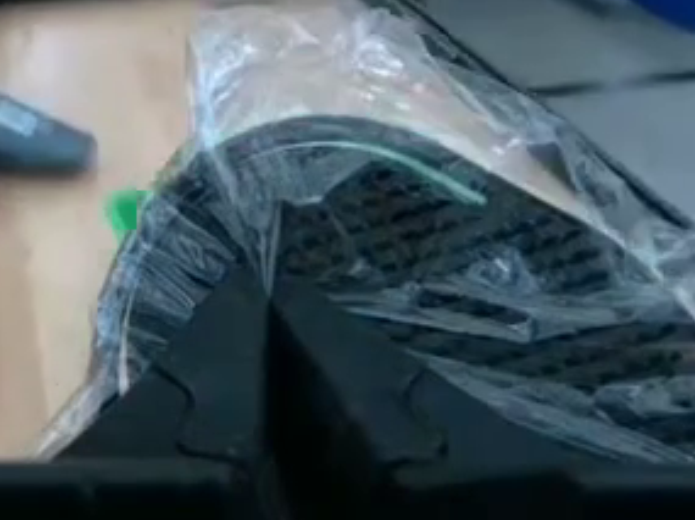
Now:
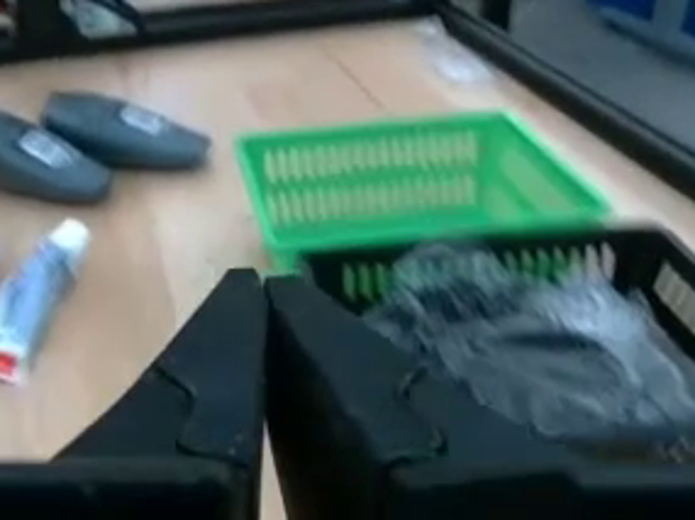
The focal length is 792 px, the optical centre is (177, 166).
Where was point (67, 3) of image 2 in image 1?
out of view
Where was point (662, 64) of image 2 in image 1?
out of view
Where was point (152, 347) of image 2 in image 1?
[13, 438]
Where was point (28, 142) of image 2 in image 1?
out of view
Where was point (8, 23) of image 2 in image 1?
out of view
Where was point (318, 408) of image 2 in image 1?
on the gripper
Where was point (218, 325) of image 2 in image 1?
on the gripper
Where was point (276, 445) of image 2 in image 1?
on the gripper
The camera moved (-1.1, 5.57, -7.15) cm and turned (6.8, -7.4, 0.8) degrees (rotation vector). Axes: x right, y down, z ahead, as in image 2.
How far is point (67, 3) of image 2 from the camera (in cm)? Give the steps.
In image 1: out of view, so can't triangulate
Depth ≈ 71.4 cm
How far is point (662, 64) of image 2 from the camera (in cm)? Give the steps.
In image 1: out of view, so can't triangulate
Depth ≈ 290.5 cm
